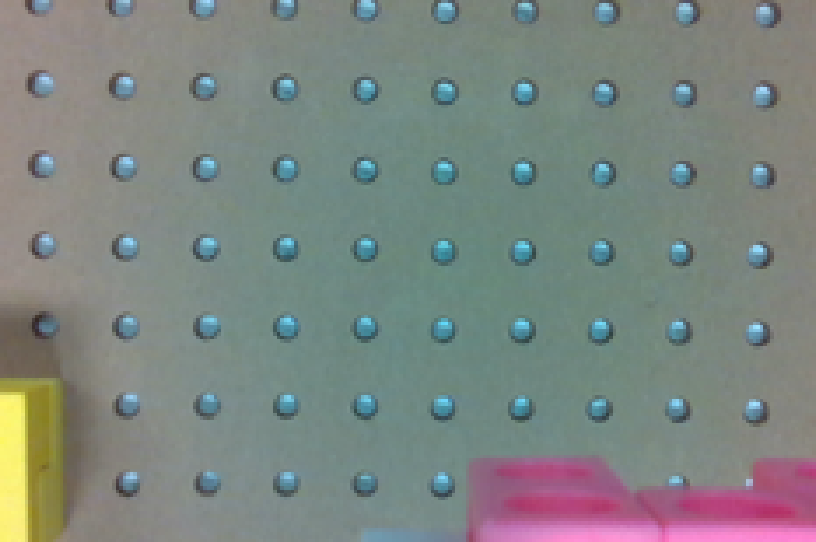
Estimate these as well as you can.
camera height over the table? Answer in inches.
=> It's 13.5 inches up.
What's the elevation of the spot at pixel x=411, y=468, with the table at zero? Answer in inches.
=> Its height is 0.0 inches.
